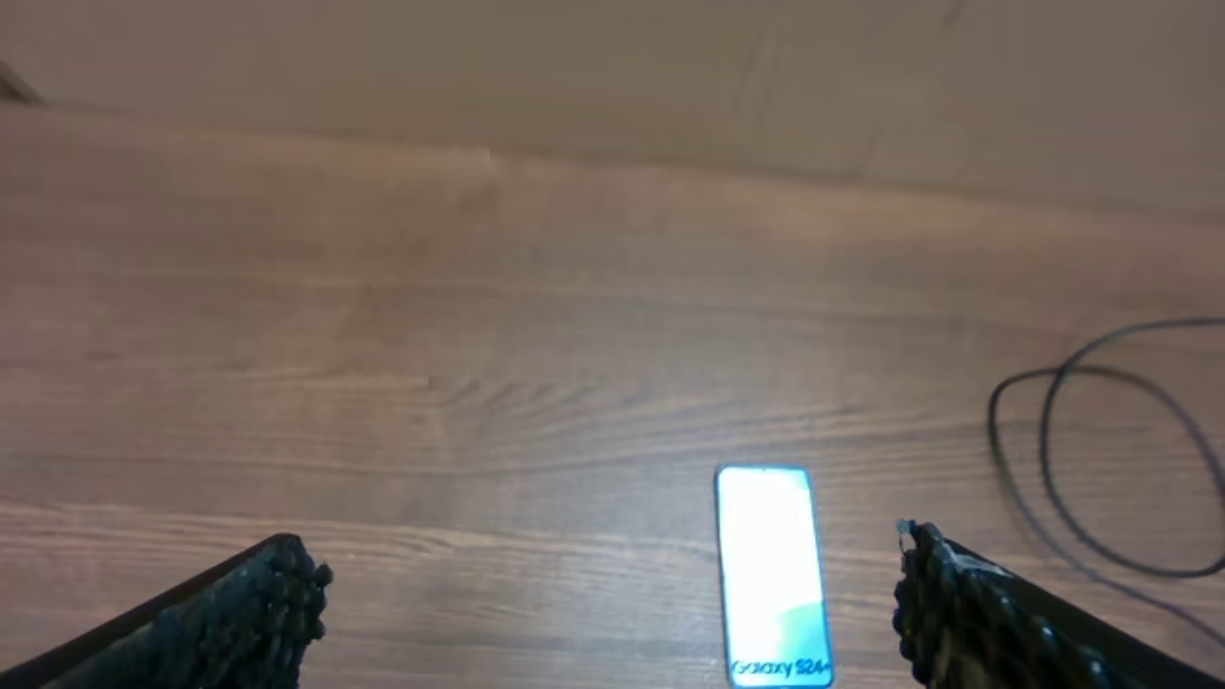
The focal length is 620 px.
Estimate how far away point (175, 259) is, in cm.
54.4
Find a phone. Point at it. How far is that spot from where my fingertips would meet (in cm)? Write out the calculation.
Where the fingertips would meet: at (608, 566), depth ≈ 9.5 cm
Phone: at (776, 621), depth ≈ 45.6 cm
Ahead = object depth - fingertip depth = 45.6 - 9.5 = 36.1 cm
Right of the fingertips ≈ 12.0 cm
Down from the fingertips ≈ 16.9 cm
Straight-line distance = sqrt(ahead^2 + right^2 + down^2) = sqrt(36.1^2 + 12.0^2 + 16.9^2) = 41.6 cm
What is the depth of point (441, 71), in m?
0.55
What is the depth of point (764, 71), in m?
0.54
